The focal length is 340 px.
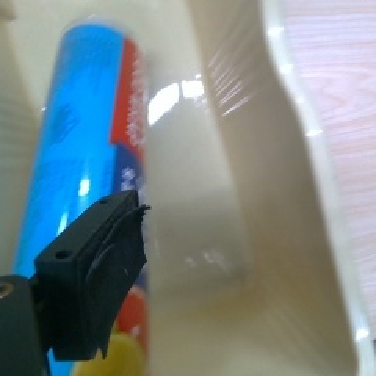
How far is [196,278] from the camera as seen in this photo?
0.979 ft

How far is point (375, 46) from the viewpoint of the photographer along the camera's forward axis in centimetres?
29.7

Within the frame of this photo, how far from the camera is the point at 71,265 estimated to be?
67 mm

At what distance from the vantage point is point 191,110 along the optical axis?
286mm

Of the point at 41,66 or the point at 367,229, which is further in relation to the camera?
the point at 367,229

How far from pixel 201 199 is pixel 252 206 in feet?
0.157

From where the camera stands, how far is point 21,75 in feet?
0.869

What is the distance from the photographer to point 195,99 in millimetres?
286

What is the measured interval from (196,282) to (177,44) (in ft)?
0.661

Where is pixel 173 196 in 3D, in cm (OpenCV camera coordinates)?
(-1.2, 0.7, 29.1)

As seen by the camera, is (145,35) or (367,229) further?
(367,229)

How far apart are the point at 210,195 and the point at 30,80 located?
16.3cm

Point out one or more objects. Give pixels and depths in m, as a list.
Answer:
- blue box (77, 134): 0.164 m

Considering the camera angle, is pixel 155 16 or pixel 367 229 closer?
pixel 155 16

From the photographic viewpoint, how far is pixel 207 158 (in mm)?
291

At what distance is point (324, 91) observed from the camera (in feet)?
0.971

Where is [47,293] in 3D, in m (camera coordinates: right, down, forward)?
(-0.027, 0.020, 0.069)

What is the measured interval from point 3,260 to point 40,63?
0.162 m
